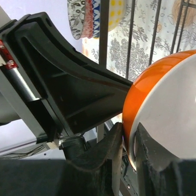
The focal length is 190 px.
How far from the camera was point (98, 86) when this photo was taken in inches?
6.59

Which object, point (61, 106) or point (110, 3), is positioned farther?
point (110, 3)

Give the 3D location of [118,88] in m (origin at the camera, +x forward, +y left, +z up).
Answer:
(0.172, -0.019, 0.009)

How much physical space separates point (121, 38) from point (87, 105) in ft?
0.82

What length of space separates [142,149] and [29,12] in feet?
1.92

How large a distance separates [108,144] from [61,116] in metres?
0.08

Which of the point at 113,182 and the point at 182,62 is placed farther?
the point at 182,62

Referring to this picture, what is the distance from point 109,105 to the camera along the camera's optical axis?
180 mm

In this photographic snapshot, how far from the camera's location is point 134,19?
12.78 inches

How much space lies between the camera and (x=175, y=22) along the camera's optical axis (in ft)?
0.78

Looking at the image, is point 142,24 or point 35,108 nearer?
point 35,108

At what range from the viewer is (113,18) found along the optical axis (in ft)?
1.04

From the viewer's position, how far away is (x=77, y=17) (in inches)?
15.12

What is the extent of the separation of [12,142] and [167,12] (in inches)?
31.19

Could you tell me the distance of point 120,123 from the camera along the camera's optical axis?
0.435 ft

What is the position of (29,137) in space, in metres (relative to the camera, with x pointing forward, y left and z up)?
(0.853, 0.286, -0.168)

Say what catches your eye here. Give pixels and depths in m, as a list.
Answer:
- bowl (187, 103): 0.161 m

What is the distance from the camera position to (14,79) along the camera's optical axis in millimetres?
144
